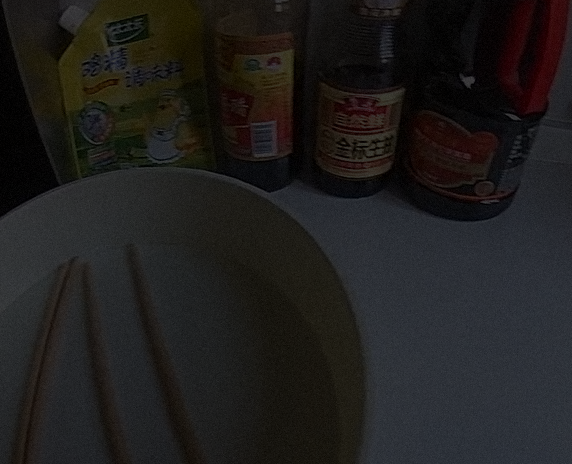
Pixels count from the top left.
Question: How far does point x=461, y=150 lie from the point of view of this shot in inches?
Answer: 12.7 inches.

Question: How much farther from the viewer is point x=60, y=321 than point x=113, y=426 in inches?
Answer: 2.1 inches.

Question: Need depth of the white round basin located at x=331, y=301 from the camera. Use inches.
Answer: 9.3 inches.

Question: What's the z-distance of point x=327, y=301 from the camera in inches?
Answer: 9.5 inches.

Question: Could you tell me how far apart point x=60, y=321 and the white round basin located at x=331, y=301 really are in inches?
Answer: 7.0 inches.

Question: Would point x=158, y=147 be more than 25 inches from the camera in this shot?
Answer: No.

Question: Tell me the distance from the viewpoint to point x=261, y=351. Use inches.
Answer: 10.4 inches.

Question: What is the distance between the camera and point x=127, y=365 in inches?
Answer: 10.4 inches.

